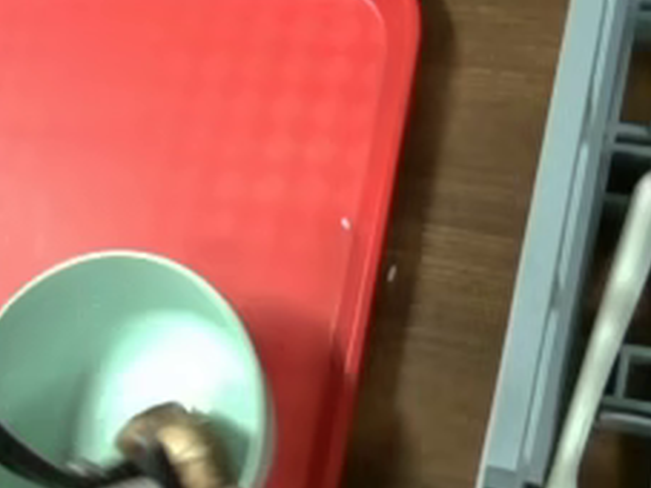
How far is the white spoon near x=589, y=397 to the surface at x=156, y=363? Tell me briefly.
Looks like 0.149 meters.
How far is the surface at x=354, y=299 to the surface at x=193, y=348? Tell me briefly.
Looks like 0.064 meters.
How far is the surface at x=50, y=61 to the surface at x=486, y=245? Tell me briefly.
Looks like 0.215 meters.
